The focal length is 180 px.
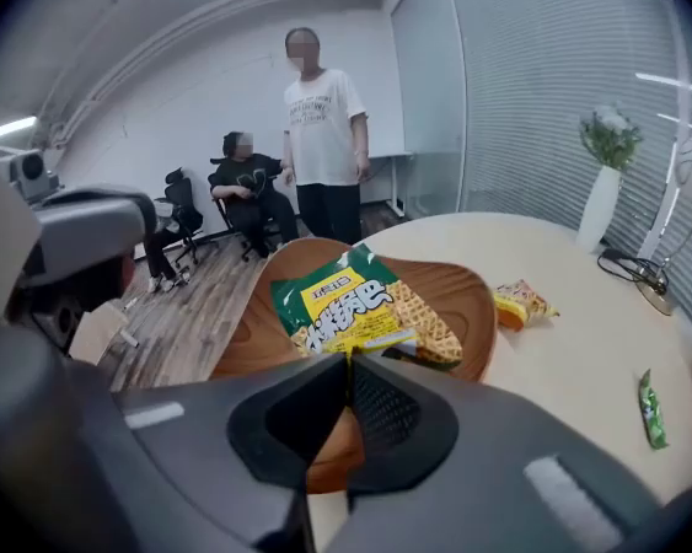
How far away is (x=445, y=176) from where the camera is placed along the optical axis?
1.21 meters

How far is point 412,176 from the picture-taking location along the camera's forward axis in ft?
5.79

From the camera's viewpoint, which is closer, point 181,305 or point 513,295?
point 513,295

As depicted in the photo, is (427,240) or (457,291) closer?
(457,291)

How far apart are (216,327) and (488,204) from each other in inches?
78.47

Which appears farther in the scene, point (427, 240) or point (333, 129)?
point (333, 129)

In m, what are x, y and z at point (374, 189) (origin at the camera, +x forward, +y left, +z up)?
(2.161, -0.354, 1.086)

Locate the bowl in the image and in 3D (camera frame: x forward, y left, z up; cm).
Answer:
(462, 288), at (15.5, -10.8, -1.2)

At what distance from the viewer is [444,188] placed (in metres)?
1.27

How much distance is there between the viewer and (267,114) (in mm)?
1551

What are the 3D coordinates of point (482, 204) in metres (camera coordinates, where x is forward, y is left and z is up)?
(0.916, -0.826, 0.425)

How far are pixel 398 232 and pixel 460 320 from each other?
29.3 cm

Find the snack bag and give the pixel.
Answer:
(350,309)

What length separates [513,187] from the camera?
659 mm

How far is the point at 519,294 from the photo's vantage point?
0.18 metres

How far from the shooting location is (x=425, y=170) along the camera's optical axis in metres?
1.46

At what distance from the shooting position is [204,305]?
1.42 meters

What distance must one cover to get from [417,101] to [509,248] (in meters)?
1.79

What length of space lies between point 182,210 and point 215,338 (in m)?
1.71
